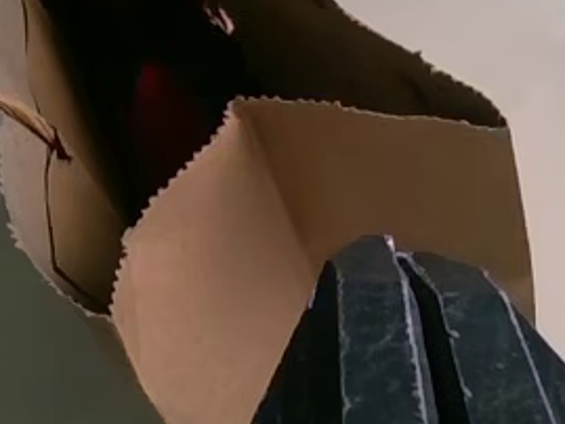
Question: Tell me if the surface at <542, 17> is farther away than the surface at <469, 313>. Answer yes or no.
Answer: yes

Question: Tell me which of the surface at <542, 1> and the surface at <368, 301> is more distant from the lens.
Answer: surface at <542, 1>

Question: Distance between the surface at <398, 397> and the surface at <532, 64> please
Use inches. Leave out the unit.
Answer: 11.4

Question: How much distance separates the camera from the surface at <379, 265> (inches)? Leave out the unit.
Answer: 3.2

